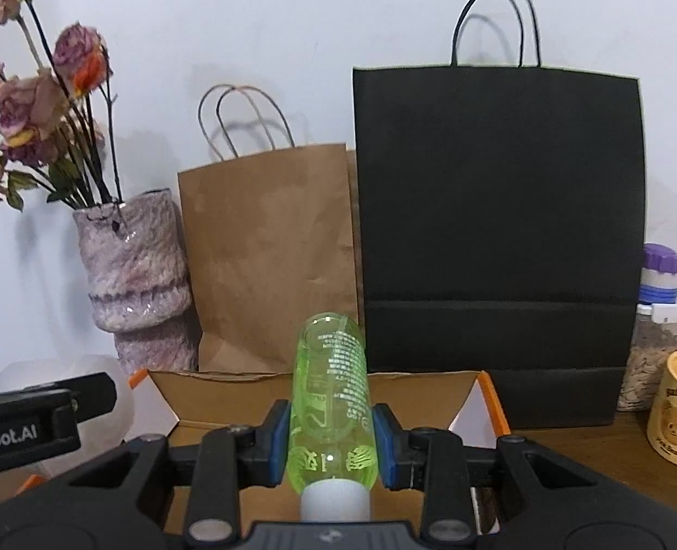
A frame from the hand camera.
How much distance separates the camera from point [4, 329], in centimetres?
Somewhere near 68 centimetres.

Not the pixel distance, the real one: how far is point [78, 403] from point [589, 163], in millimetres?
I'd say 365 millimetres.

